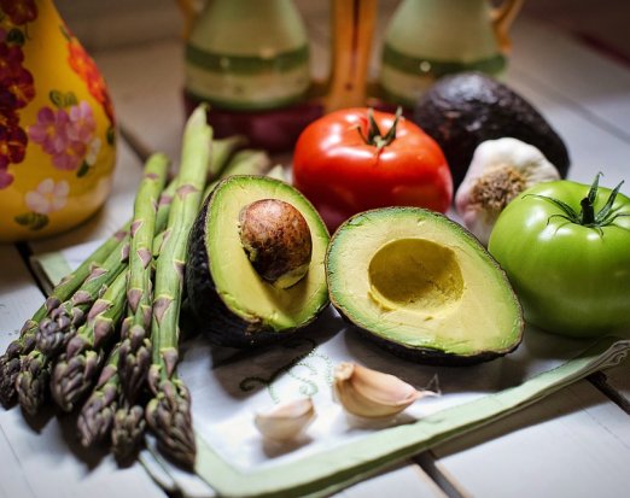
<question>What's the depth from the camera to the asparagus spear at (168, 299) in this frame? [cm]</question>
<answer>Somewhere near 62.6 centimeters.</answer>
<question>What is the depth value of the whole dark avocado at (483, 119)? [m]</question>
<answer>0.753 meters.</answer>
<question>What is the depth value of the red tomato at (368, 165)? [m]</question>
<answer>I'd estimate 0.701 meters.</answer>
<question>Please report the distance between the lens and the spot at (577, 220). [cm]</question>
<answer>Estimated at 64.8 centimeters.</answer>
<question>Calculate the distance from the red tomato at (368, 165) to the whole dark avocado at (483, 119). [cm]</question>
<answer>Around 9.0 centimeters, point to point.</answer>
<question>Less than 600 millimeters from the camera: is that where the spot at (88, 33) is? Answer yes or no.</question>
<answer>No</answer>
